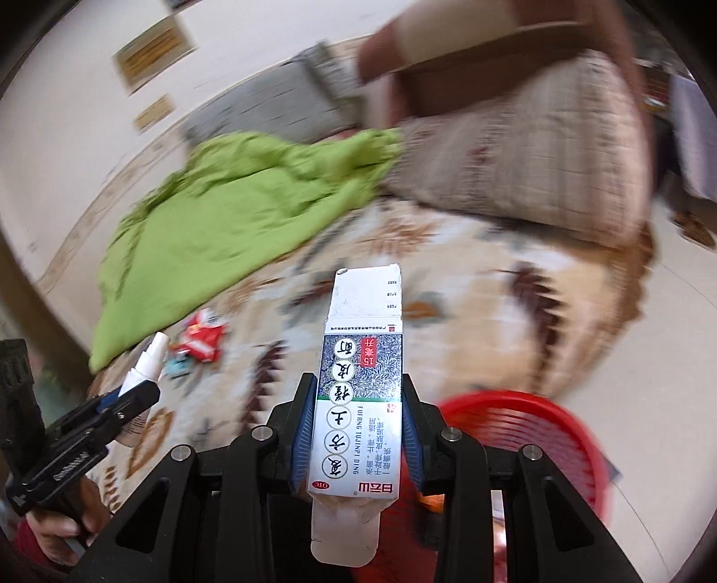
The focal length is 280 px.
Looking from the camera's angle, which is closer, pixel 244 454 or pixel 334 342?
pixel 244 454

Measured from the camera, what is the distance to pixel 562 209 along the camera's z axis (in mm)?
254

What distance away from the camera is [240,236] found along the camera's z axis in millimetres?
721

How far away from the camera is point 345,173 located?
2.133 feet

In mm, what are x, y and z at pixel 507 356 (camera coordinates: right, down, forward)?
(156, 47, 246)

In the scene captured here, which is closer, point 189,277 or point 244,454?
point 244,454

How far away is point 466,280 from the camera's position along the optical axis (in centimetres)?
32.9

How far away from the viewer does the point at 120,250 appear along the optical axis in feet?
2.262

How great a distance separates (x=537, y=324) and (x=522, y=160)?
0.810ft

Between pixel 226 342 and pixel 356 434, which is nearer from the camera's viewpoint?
pixel 356 434

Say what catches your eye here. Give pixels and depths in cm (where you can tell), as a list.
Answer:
- red mesh basket [529, 431]
- bottle [148, 363]: 15.7 cm
- pale tiled floor [663, 341]
- leaf-patterned spread [471, 287]: 31.7 cm

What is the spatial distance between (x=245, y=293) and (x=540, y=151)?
63.7 centimetres

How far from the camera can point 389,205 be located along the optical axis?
60.3 cm

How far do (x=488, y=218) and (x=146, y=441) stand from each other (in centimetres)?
72.4

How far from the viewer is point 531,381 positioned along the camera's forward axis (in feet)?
0.773

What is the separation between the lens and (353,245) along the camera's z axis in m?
0.544

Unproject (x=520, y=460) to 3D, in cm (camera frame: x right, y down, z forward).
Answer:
(4.9, 4.4, 6.1)

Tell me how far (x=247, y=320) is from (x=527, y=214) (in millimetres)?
501
